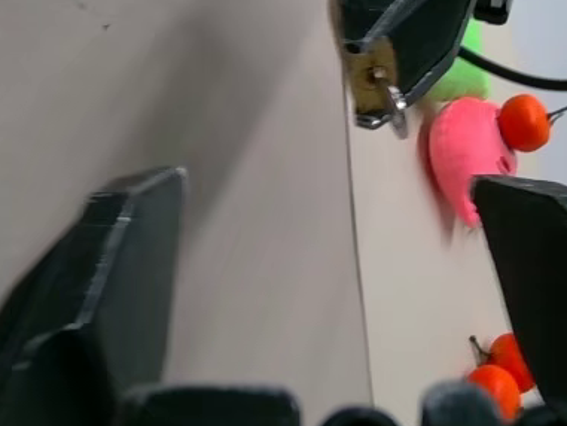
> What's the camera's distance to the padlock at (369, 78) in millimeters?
The depth is 108 millimeters.
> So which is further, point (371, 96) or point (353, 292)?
It would be point (353, 292).
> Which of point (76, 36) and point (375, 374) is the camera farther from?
I think point (375, 374).
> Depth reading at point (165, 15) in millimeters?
That's 237 millimeters.
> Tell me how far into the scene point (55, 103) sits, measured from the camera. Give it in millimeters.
I'd say 188 millimeters.
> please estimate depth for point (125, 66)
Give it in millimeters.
Point (125, 66) sits about 215 millimeters away.
